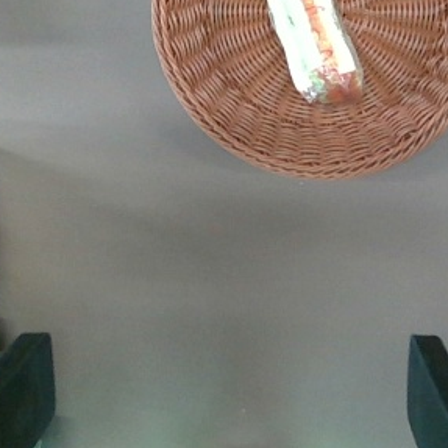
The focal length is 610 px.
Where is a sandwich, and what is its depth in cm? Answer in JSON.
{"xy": [311, 22], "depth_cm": 47.1}
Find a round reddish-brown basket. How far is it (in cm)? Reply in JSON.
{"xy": [433, 94], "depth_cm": 53.7}
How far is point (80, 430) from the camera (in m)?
0.720
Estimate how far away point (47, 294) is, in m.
0.675
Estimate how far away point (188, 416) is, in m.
0.697
